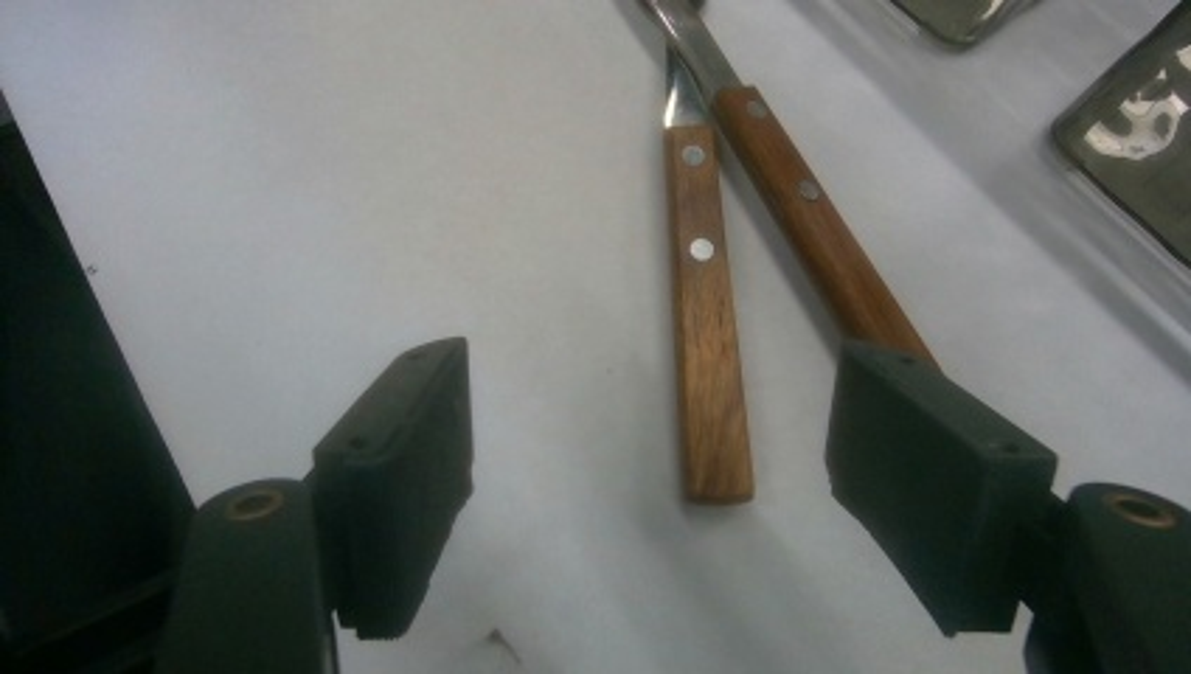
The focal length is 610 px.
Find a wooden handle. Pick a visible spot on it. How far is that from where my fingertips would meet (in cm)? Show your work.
Where the fingertips would meet: at (643, 372), depth ~ 11.2 cm
Wooden handle: at (717, 461), depth ~ 13.9 cm
Forward = object depth - fingertip depth = 13.9 - 11.2 = 2.7 cm
Right of the fingertips ~ 1.9 cm
Down from the fingertips ~ 2.2 cm
Total distance = sqrt(forward**2 + right**2 + down**2) = sqrt(2.7**2 + 1.9**2 + 2.2**2) = 4.0 cm
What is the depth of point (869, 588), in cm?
14.0
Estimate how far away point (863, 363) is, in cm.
8.8
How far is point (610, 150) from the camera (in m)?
0.176
